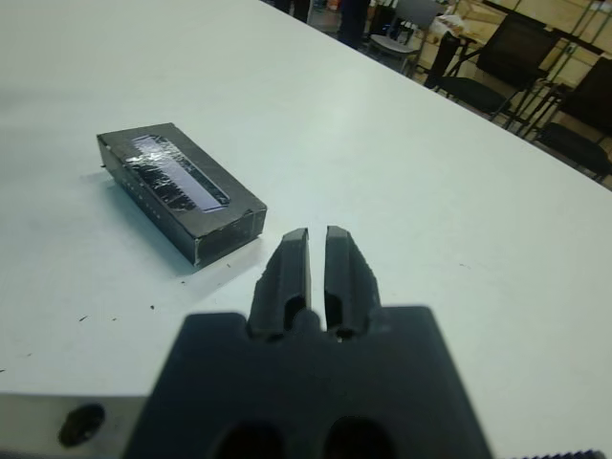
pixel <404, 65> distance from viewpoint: 2.401 m
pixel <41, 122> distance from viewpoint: 0.227 m
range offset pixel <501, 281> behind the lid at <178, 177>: 0.044 m
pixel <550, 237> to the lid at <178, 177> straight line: 0.361 m
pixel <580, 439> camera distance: 0.160 m
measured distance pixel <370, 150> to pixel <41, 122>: 0.309 m
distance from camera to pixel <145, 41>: 0.387 m
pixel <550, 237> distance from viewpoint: 0.300 m
